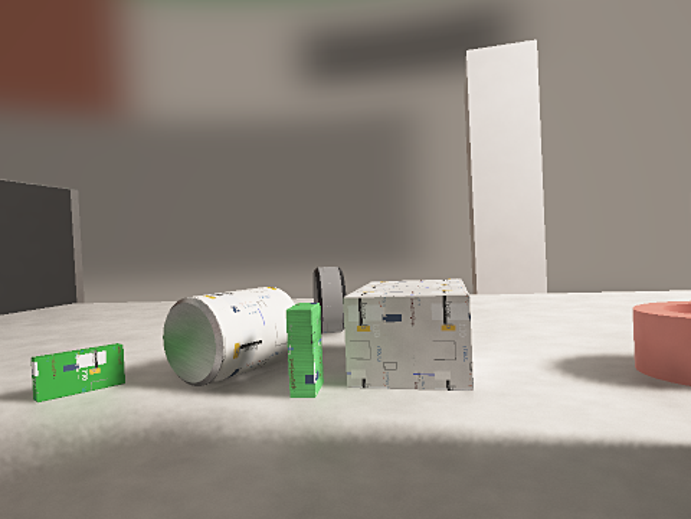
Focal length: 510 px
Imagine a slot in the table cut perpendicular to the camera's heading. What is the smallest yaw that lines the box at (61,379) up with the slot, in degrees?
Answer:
47 deg
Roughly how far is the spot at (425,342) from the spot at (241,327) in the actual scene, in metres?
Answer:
0.147 m
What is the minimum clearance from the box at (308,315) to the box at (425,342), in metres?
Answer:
0.020 m
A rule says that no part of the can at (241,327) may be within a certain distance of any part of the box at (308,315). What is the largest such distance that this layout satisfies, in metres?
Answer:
0.038 m
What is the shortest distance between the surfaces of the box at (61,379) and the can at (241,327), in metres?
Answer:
0.035 m
